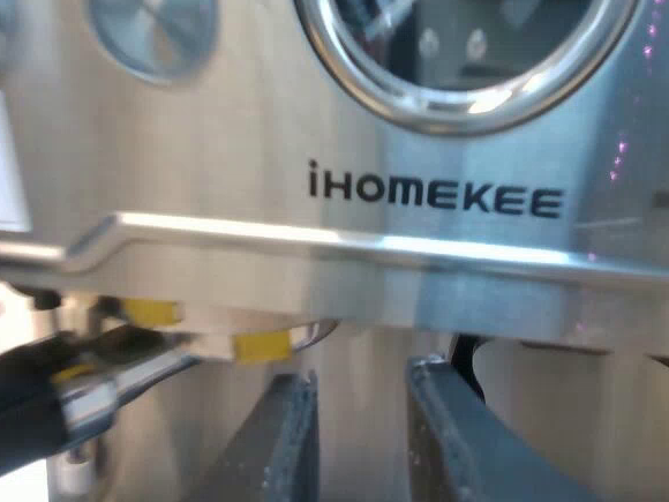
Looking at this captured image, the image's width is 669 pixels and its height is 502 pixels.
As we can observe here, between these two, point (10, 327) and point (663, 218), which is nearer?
point (663, 218)

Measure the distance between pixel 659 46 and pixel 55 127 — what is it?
0.093 meters

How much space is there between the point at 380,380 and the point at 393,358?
0.42 inches

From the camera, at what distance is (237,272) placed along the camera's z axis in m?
0.124

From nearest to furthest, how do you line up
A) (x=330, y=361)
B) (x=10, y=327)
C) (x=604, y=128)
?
(x=604, y=128) → (x=330, y=361) → (x=10, y=327)

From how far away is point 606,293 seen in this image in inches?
4.45

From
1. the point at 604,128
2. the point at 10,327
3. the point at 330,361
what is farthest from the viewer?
the point at 10,327

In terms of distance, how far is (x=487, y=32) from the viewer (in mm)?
101

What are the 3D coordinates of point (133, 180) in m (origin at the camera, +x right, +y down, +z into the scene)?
(-0.034, -0.012, 0.120)

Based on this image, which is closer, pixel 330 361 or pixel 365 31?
pixel 365 31

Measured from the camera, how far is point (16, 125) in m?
0.119

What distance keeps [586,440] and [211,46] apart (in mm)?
207

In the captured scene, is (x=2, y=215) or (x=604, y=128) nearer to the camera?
(x=604, y=128)

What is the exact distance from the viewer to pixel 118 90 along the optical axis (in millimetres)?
113

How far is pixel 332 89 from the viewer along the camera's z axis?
0.107m

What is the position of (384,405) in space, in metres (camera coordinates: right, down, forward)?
(0.019, 0.057, 0.259)

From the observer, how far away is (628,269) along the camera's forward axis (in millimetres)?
110

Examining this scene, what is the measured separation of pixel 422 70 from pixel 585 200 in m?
0.032

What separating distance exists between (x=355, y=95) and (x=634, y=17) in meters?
0.040

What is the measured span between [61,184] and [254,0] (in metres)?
0.047

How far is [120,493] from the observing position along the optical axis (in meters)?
0.299

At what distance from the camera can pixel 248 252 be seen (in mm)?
121

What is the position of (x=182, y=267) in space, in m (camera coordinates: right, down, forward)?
(-0.027, 0.003, 0.125)
